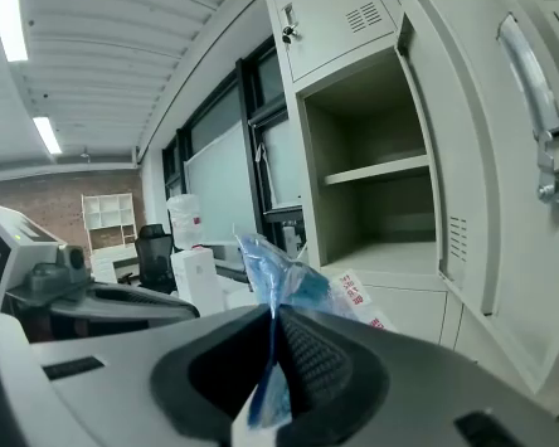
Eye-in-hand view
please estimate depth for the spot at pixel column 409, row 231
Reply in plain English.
The depth of the spot at pixel column 409, row 231 is 638 mm.
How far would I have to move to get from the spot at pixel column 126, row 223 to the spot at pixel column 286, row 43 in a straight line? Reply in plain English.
The straight-line distance between the spot at pixel column 126, row 223 and the spot at pixel column 286, row 43 is 4550 mm.
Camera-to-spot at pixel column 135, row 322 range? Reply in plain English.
Seen from the camera, the spot at pixel column 135, row 322 lies at a depth of 100 mm.
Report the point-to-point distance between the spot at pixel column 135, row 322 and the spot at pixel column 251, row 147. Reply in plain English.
The direct distance between the spot at pixel column 135, row 322 and the spot at pixel column 251, row 147 works out to 1599 mm.
